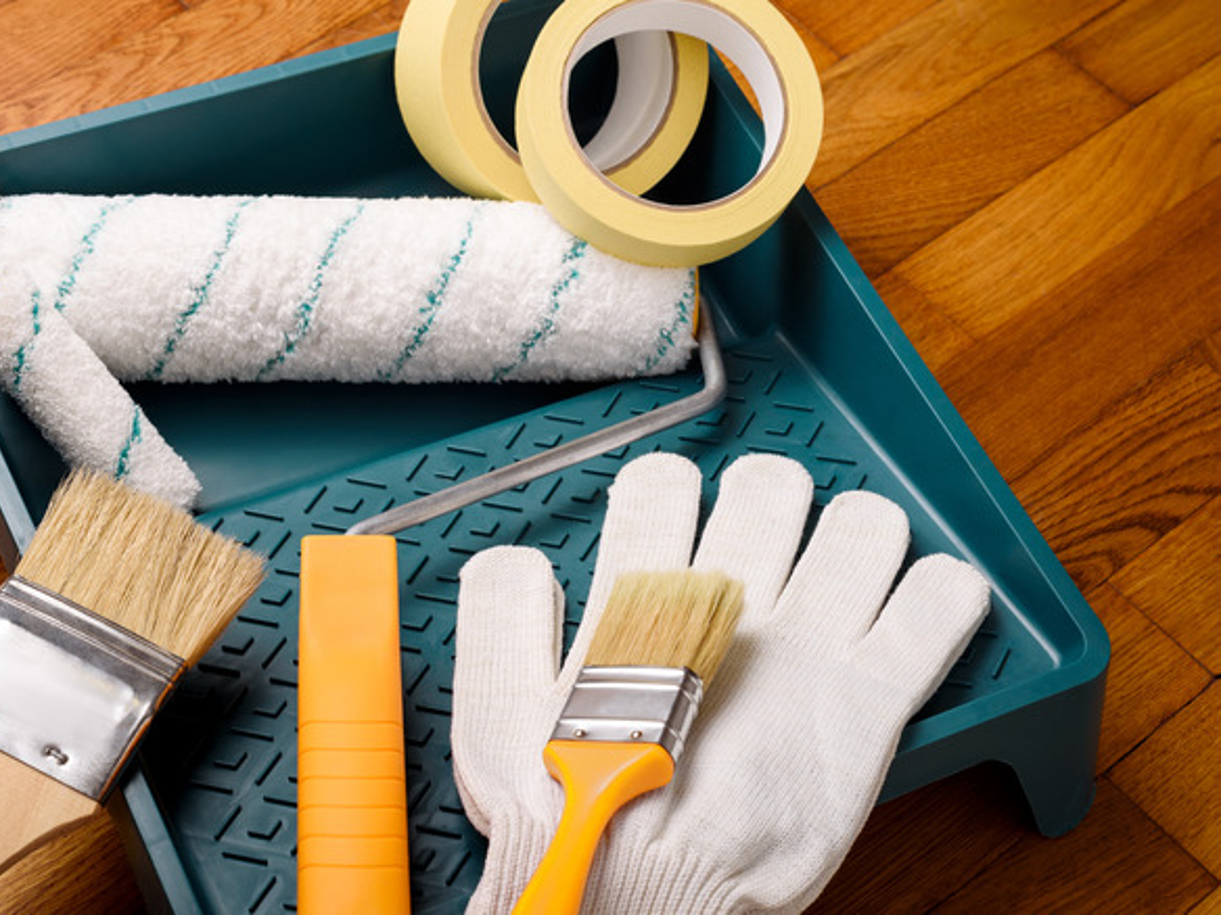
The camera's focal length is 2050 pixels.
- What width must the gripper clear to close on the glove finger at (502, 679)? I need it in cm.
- 3.1 cm
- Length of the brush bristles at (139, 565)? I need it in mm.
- 64 mm
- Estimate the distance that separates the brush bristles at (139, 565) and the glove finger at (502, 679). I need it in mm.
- 117 mm
